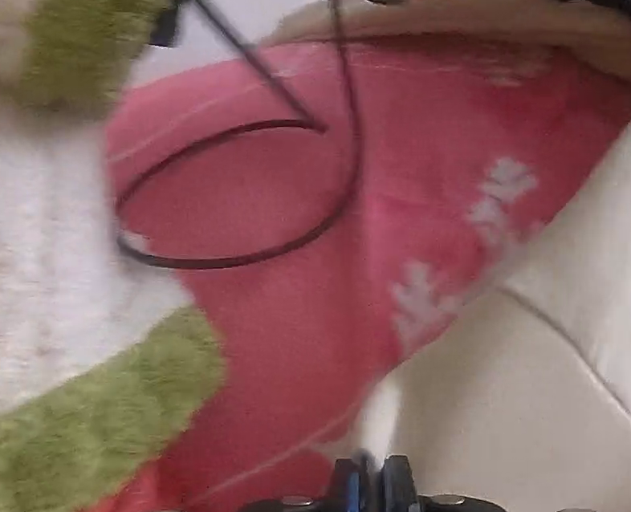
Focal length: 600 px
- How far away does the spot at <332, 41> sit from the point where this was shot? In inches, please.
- 16 inches
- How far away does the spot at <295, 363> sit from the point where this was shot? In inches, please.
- 9 inches
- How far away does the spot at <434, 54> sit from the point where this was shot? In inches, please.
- 15 inches
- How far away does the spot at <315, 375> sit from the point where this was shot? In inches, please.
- 9 inches
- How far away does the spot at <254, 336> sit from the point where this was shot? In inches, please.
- 9 inches
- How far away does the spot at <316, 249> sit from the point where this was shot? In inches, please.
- 10 inches
